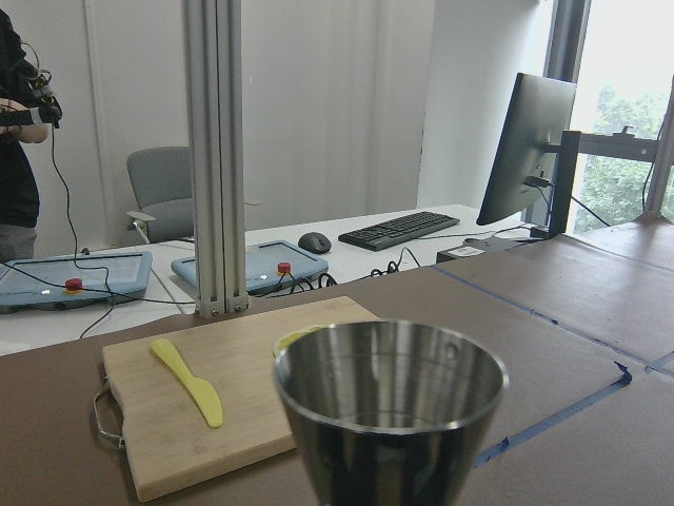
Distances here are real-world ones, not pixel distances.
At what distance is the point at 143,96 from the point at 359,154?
3.792 ft

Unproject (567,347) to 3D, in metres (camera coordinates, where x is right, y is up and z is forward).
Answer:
(0.296, -0.118, 0.631)

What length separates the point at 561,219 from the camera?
3.890 ft

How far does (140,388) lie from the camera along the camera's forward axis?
1.584 feet

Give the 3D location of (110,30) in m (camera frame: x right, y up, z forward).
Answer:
(-1.008, 0.999, 2.161)

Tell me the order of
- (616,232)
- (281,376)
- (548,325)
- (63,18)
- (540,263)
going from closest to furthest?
(281,376)
(548,325)
(540,263)
(616,232)
(63,18)

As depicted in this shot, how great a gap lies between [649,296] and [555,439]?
46.3cm

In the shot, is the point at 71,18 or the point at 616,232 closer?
the point at 616,232

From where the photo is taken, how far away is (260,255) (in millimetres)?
1156

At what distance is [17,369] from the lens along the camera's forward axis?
1.767 feet

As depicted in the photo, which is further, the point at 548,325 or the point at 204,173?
the point at 548,325

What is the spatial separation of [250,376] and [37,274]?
0.719 metres

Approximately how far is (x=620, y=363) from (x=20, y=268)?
43.37 inches

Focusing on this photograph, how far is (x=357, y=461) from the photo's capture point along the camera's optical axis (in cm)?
17.0

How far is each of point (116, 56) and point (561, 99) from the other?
191.6cm

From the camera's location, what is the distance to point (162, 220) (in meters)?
2.210

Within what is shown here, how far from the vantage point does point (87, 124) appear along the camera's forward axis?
87.30 inches

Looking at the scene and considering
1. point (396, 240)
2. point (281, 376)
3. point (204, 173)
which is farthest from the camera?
point (396, 240)

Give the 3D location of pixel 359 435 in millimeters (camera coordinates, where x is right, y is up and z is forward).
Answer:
(7, -61, 167)

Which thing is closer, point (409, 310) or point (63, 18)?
point (409, 310)

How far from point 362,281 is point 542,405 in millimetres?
371

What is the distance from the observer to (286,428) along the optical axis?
17.14 inches

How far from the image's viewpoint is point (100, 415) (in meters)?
0.466
